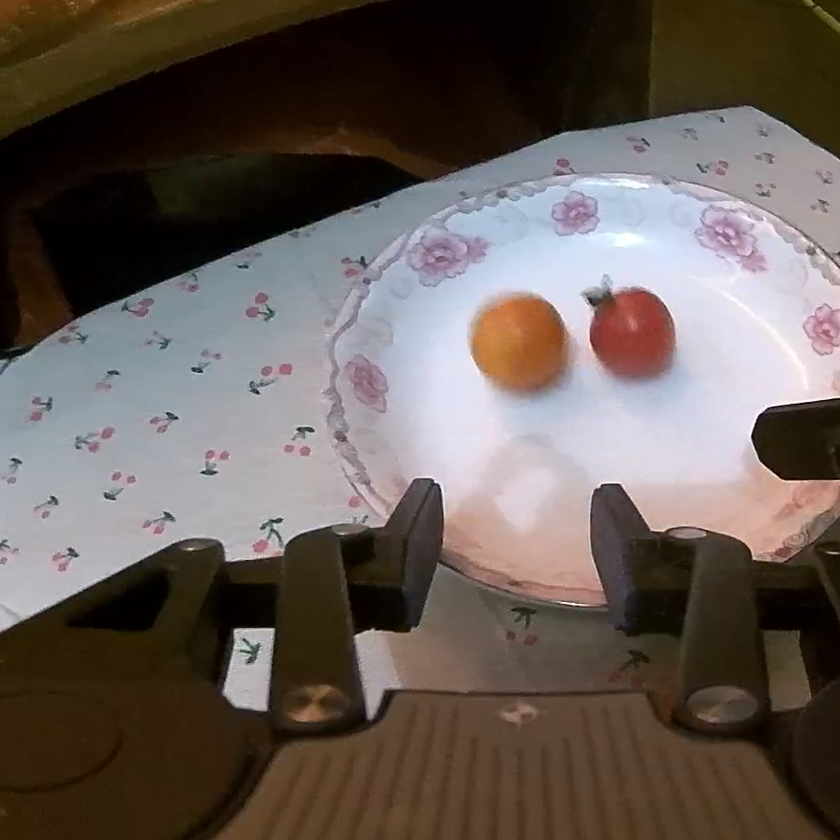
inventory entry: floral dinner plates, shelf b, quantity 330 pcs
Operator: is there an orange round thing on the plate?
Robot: yes, there is
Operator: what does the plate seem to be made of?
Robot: glazed ceramic or porcelain
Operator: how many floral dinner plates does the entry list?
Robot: the entry lists 330 pcs of floral dinner plates.
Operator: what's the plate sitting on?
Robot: a white cloth with a cherry print
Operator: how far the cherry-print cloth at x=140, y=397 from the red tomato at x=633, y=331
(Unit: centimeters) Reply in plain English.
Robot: The distance is about 20 cm.
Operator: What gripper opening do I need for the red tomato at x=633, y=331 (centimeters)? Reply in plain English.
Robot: Best guess: 3 cm.
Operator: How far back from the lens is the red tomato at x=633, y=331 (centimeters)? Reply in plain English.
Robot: Its depth is about 23 cm.
